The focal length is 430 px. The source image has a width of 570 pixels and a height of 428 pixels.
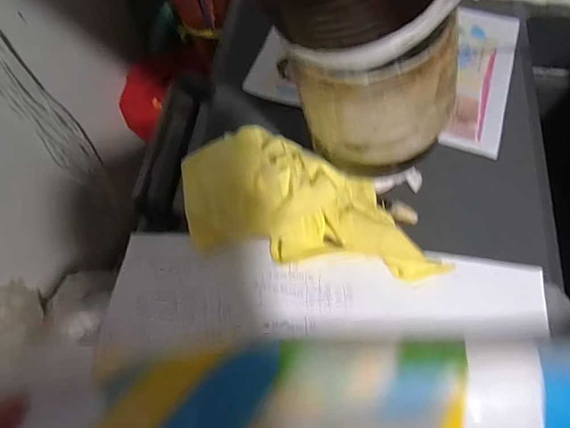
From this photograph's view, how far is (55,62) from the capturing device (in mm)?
1053

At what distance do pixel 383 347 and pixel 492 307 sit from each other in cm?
12.3

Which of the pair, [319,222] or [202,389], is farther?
[319,222]

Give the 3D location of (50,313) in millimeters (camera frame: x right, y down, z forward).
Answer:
(-604, 256, 1135)

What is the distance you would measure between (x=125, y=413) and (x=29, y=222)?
3.392ft

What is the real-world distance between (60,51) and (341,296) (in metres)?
1.008

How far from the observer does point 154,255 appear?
44.3cm

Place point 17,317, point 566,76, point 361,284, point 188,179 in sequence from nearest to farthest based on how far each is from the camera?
point 361,284, point 188,179, point 566,76, point 17,317

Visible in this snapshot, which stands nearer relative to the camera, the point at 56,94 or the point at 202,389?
the point at 202,389

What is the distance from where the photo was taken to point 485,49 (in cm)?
50.5

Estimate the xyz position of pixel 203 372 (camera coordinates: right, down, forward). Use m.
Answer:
(-0.065, 0.129, 0.350)

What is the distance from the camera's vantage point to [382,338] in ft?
1.090

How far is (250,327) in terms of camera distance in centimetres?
38.3

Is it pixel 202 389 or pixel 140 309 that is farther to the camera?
pixel 140 309

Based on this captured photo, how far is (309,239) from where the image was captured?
39.4cm

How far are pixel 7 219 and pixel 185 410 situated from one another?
1.041 meters

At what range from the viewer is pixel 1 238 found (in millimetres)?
1144

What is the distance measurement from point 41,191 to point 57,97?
24.7cm

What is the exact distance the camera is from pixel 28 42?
0.974m

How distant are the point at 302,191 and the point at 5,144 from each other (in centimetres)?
92.2

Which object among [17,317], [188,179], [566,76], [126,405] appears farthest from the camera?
[17,317]

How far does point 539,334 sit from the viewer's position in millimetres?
372

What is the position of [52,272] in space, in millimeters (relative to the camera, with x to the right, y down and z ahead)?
(-678, 172, 1285)
